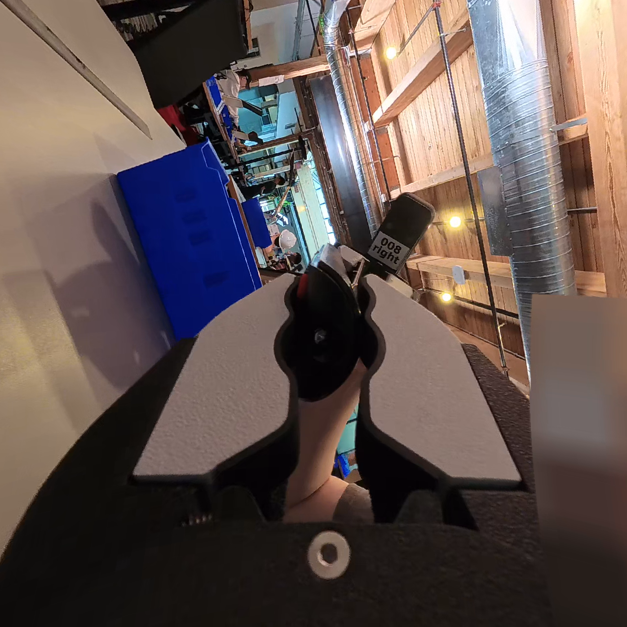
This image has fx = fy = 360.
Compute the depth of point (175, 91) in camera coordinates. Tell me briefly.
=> It's about 4.6ft away.
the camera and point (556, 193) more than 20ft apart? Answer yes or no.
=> No.
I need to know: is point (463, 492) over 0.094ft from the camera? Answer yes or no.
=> Yes.
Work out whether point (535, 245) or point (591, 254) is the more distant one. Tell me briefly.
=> Looks like point (591, 254).
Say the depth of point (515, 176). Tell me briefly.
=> About 7.9ft.
